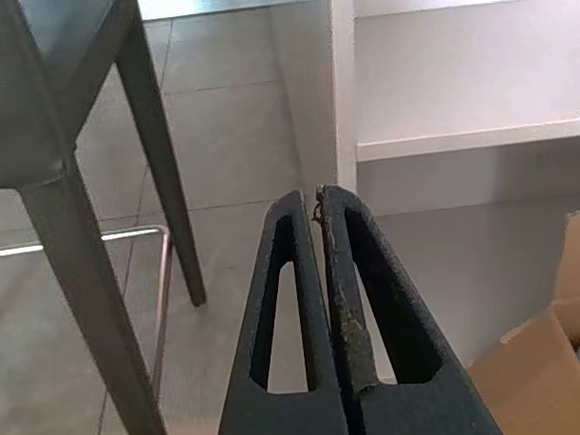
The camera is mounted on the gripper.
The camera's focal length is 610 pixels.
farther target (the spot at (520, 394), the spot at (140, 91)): The spot at (140, 91).
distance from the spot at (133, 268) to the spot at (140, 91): 444 mm.
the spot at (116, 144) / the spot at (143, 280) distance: 549 mm.
